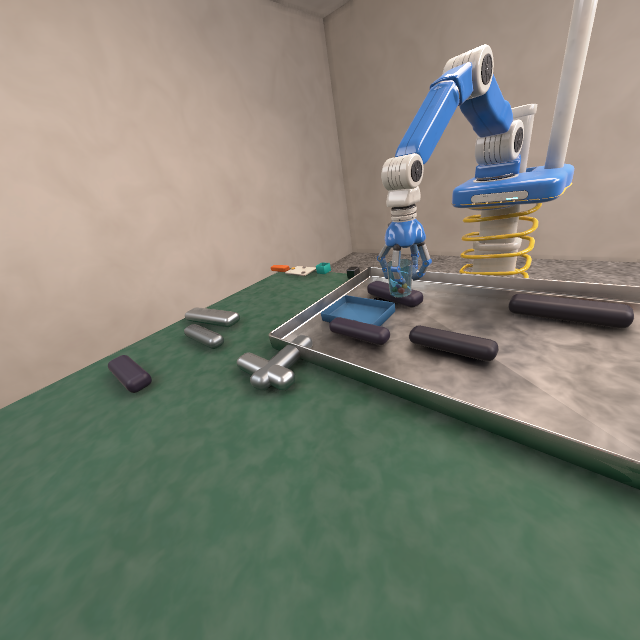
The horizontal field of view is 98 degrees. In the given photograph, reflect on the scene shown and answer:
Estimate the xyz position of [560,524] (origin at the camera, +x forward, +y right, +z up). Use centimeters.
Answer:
(38.7, 33.8, -28.7)

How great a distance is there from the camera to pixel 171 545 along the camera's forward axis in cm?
45.4

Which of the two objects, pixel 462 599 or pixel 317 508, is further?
pixel 317 508

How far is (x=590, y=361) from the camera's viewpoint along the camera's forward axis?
24.52 inches

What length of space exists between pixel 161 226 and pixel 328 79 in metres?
3.07

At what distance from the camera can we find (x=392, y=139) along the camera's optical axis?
3578 mm

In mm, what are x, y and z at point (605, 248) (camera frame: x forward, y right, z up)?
(2798, 2901, 726)

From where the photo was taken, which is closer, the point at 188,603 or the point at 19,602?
the point at 188,603

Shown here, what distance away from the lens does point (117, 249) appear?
2301mm

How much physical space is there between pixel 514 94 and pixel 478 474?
3.71 meters

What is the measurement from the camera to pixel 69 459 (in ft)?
2.17

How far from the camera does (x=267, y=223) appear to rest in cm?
337.9

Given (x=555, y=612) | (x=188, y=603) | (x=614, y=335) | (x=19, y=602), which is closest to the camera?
(x=555, y=612)

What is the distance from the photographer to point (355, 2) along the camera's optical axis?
10.343ft

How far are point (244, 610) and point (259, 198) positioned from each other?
3.44 metres

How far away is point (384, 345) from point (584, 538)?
1.721 ft

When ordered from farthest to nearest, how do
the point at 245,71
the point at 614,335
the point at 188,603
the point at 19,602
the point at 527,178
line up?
the point at 245,71 > the point at 527,178 > the point at 614,335 > the point at 19,602 > the point at 188,603

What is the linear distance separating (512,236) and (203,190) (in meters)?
2.71

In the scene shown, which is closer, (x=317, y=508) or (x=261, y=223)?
(x=317, y=508)

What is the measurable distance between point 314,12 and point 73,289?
4048mm

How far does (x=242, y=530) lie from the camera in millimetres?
455

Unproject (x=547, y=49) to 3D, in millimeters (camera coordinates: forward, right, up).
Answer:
(2441, 2016, 2398)

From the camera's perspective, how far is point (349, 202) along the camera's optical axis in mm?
4409
